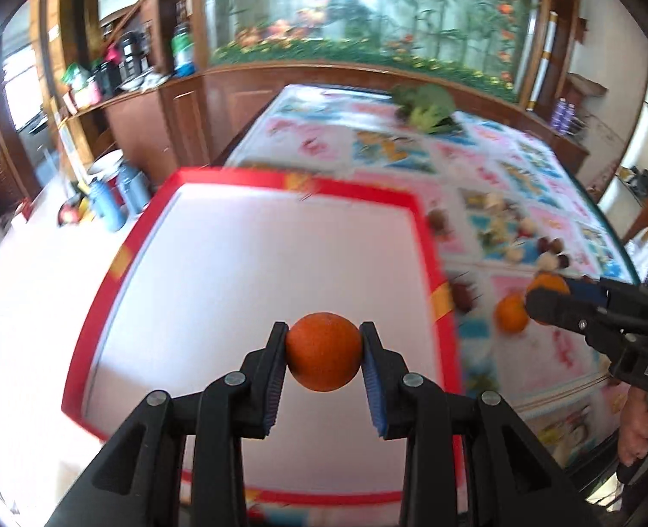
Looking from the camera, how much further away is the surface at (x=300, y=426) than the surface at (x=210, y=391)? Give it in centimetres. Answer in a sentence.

My estimate is 7.0 centimeters.

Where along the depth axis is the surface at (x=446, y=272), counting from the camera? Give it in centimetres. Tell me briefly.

Approximately 23.2 centimeters.

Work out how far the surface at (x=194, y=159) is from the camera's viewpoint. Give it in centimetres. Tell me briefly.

About 132.4 centimeters.

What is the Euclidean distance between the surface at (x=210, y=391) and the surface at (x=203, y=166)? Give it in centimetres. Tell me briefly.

Estimated: 160.8 centimeters.

